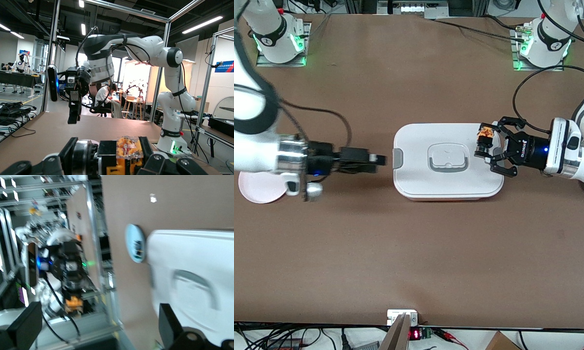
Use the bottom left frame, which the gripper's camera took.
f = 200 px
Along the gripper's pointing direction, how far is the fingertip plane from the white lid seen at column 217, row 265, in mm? 116 mm ahead.
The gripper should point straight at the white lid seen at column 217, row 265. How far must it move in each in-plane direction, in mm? Move 156 mm to the right and 3 mm up to align with the white lid seen at column 217, row 265.
